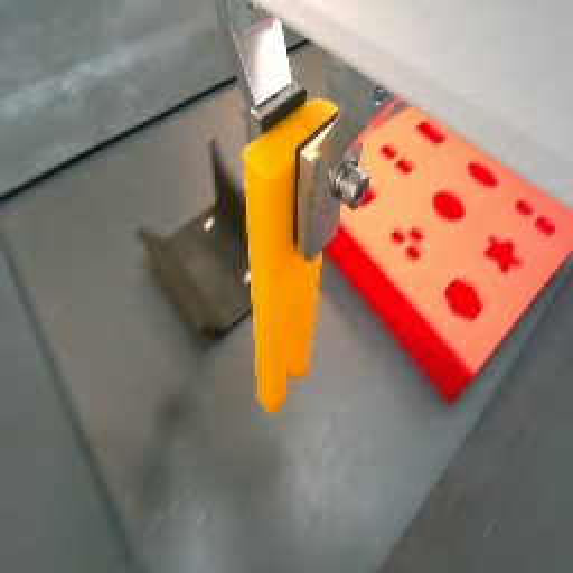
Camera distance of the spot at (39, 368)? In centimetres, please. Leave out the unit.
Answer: 31.4
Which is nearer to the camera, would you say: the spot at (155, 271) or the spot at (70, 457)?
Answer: spot at (70, 457)
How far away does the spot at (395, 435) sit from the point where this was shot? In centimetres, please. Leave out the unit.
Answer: 31.8
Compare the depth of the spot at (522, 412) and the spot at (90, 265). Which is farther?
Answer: spot at (90, 265)
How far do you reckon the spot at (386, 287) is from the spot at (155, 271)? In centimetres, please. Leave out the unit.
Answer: 24.8
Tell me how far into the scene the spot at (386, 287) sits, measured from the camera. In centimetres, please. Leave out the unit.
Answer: 34.5
